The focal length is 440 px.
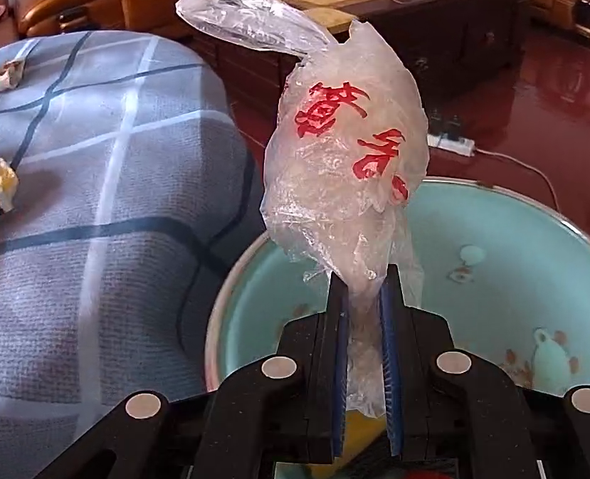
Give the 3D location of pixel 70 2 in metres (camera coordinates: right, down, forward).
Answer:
(-1.011, -0.953, 1.510)

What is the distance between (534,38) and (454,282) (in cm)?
237.1

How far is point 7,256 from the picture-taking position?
21.3 cm

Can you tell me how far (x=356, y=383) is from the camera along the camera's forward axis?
0.113 m

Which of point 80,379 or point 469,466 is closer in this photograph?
point 469,466

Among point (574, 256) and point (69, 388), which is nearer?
point (69, 388)

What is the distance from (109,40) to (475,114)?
1.316 meters

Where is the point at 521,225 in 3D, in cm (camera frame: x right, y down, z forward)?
(13.7, -0.6, 24.2)

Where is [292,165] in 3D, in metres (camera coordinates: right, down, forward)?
(-0.001, -0.021, 0.122)

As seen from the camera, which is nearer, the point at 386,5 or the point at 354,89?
the point at 354,89

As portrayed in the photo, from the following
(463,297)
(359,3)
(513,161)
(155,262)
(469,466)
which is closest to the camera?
(469,466)

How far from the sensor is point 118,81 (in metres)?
0.358

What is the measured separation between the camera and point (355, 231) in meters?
0.113

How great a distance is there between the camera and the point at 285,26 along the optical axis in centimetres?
14.8

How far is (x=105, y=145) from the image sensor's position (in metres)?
0.282

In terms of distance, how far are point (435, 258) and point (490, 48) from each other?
59.15 inches

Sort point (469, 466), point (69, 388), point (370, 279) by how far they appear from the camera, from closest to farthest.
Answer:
point (469, 466)
point (370, 279)
point (69, 388)

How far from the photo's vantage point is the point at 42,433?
0.148m

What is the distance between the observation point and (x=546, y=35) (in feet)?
6.648

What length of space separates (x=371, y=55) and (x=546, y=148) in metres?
1.402

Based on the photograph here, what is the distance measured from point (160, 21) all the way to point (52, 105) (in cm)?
171.4

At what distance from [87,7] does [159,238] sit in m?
1.840

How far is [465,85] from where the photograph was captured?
1455mm
